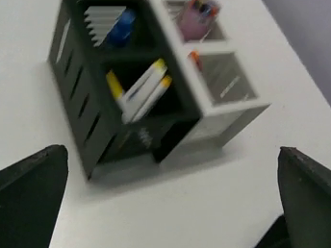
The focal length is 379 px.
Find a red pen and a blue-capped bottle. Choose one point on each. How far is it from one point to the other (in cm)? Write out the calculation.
Red pen: pixel (194, 57), depth ≈ 46.1 cm
Blue-capped bottle: pixel (119, 27), depth ≈ 42.3 cm
Offset across the image ≈ 8.8 cm
Depth offset = 46.1 - 42.3 = 3.8 cm
Distance = √(offset across the image² + depth offset²) = √(8.8² + 3.8²) = 9.6 cm
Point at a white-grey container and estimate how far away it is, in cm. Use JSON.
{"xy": [216, 75], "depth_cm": 53.3}
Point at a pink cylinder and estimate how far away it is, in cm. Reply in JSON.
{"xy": [196, 17], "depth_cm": 49.6}
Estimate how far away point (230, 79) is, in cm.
51.3
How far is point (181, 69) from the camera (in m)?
0.45
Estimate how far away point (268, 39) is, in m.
0.78
